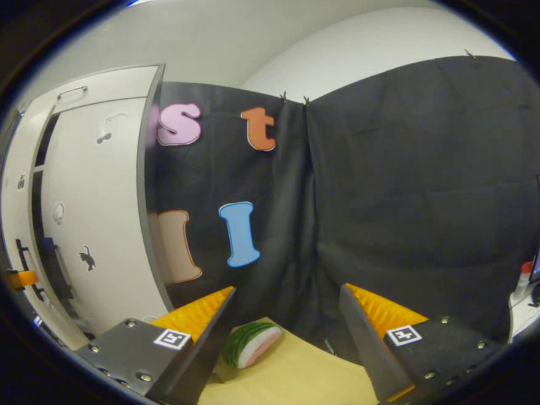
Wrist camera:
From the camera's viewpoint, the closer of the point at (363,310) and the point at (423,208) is the point at (363,310).
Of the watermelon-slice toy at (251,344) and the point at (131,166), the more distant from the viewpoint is the watermelon-slice toy at (251,344).
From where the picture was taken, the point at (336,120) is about 35.7 in away.
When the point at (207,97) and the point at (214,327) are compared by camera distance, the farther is the point at (207,97).
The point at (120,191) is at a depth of 11.6 in.
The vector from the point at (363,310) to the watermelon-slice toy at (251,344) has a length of 25.4 in.
